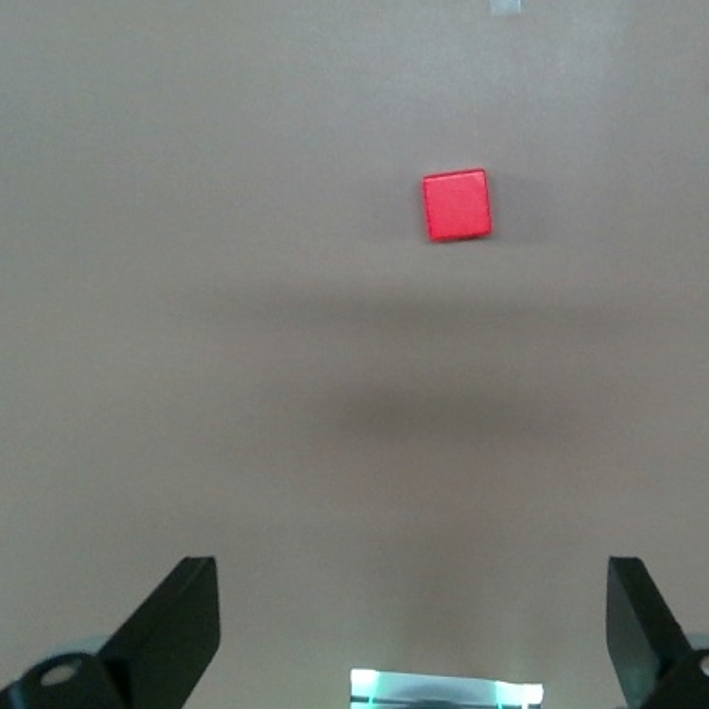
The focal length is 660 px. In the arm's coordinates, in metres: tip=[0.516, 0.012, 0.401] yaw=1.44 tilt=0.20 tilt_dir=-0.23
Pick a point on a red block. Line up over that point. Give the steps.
Red block: at (456, 196)
Where the gripper would land: (452, 259)
Error right in the picture: about 0.004 m
Error up in the picture: about 0.056 m
Picture right, in the arm's axes = (cos(yaw), sin(yaw)) = (cos(1.44), sin(1.44)) = (0.130, 0.991)
Picture up, in the arm's axes = (-sin(yaw), cos(yaw)) = (-0.991, 0.130)
Move = error right * picture right + error up * picture up = 0.004 * (0.130, 0.991) + 0.056 * (-0.991, 0.130) = (-0.055, 0.011) m
New position = tip + move = (0.516, 0.012) + (-0.055, 0.011) = (0.461, 0.023) m
Length of the move = sqrt((-0.055)^2 + 0.011^2) = 0.056 m
Already lined up (within 0.02 m)? 0.056 >= 0.02, so no
